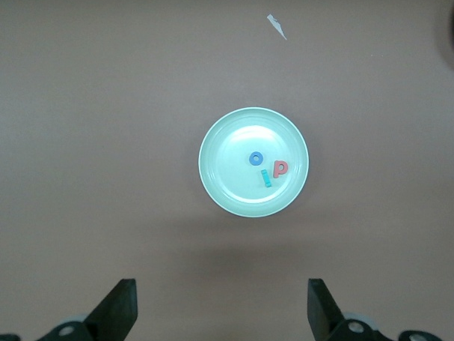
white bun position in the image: not in this picture
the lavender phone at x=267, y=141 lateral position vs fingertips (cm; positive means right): can't see any lavender phone
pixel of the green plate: x=228, y=183
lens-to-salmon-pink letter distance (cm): 53.9
